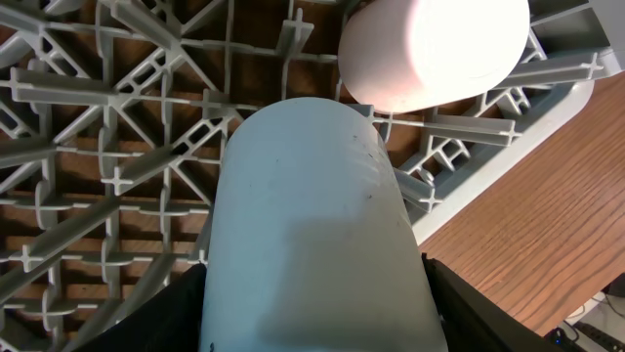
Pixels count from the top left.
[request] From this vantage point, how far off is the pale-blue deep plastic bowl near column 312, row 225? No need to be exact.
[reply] ~8 cm
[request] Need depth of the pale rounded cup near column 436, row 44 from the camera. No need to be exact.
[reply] ~13 cm
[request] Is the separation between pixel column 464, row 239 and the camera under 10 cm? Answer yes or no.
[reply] no
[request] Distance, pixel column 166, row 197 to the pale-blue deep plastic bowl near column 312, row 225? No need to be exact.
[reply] ~18 cm
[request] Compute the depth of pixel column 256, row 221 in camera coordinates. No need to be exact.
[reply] ~8 cm
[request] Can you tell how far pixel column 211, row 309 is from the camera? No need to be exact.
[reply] ~7 cm
